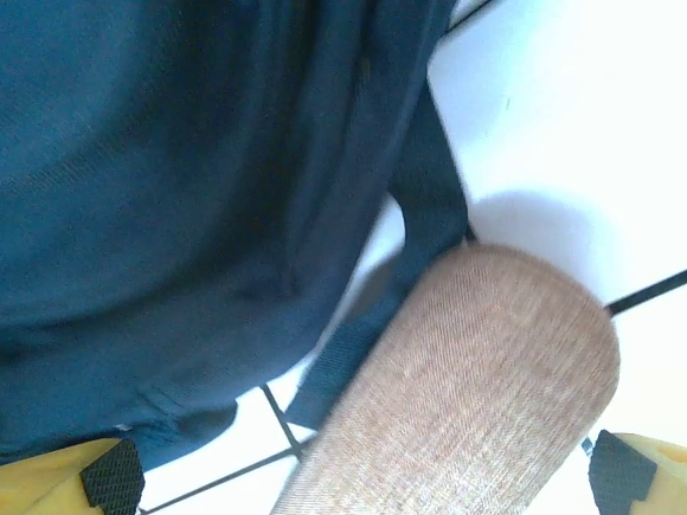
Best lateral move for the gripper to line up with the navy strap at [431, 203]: right.
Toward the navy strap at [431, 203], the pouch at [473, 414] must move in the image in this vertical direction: up.
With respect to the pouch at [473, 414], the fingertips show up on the left side of the frame.
